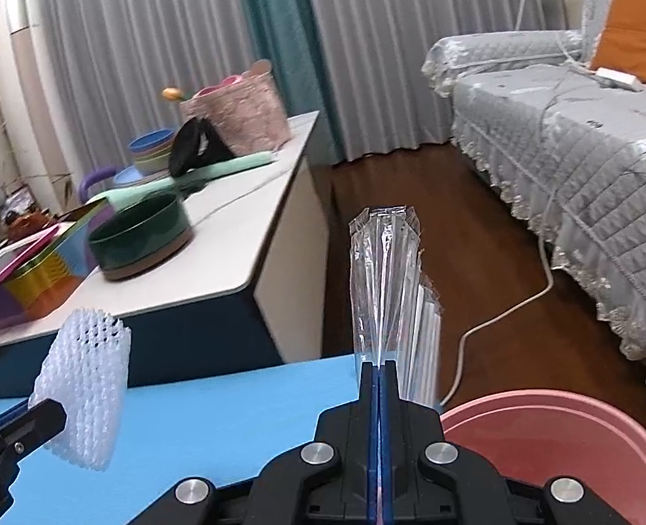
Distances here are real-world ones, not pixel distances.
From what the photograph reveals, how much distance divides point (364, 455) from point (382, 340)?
0.052 m

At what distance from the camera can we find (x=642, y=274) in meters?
0.464

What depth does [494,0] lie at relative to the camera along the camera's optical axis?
1683mm

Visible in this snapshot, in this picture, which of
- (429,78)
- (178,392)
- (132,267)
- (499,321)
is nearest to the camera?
(178,392)

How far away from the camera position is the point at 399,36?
183.2cm

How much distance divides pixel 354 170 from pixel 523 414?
1.838 metres

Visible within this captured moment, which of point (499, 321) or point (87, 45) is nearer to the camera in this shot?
point (499, 321)

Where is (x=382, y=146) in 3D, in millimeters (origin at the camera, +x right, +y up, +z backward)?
(318, 650, -2155)

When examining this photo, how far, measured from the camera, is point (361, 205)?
159.4 cm

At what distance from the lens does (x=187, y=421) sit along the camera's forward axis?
0.362 meters

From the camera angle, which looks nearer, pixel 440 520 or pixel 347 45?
pixel 440 520

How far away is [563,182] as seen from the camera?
0.690 m

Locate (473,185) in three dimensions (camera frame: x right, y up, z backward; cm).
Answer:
(59.4, 31.3, -150.1)

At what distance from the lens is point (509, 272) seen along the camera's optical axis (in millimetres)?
944

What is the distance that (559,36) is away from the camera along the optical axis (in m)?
1.308

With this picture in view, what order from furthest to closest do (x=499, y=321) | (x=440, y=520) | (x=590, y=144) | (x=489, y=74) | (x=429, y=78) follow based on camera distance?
(x=429, y=78) → (x=489, y=74) → (x=499, y=321) → (x=590, y=144) → (x=440, y=520)

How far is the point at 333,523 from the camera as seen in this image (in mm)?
65

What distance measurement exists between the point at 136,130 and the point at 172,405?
2.165 meters

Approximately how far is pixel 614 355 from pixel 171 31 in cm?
236.9

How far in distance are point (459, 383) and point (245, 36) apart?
1.966 meters

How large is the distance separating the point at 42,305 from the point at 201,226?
9.99 inches

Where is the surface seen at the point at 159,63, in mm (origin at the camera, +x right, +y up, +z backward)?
(-942, 1104, -1917)

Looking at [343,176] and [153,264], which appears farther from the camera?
[343,176]
